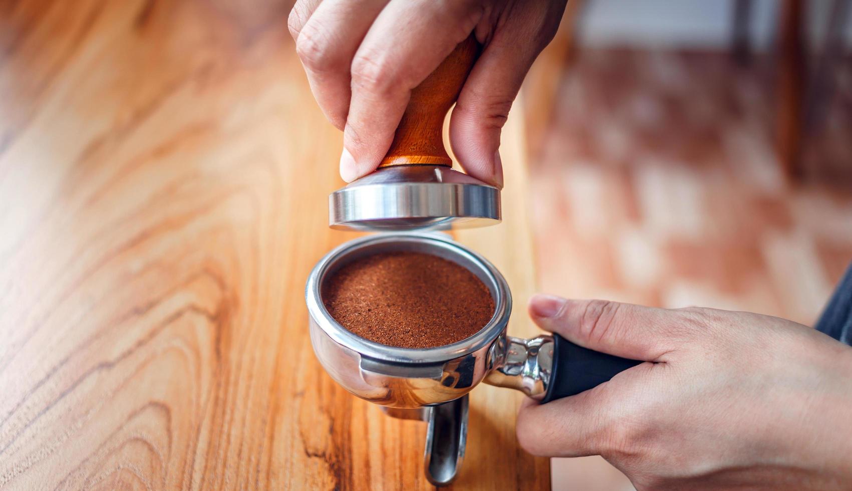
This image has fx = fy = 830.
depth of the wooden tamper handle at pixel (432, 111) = 27.8 cm
